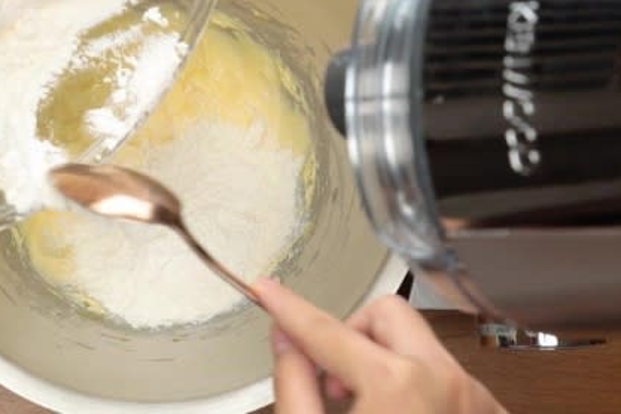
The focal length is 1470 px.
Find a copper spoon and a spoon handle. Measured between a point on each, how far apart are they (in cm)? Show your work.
Copper spoon: at (134, 206), depth: about 65.3 cm
Spoon handle: at (216, 264), depth: about 63.6 cm
Gap in the image plane: about 4.3 cm
Depth gap = 65.3 - 63.6 = 1.7 cm
Distance = sqrt(gap in the image plane^2 + depth gap^2) = sqrt(4.3^2 + 1.7^2) = 4.6 cm
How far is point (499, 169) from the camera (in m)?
0.53
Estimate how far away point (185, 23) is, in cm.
68.7
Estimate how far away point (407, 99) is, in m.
0.54
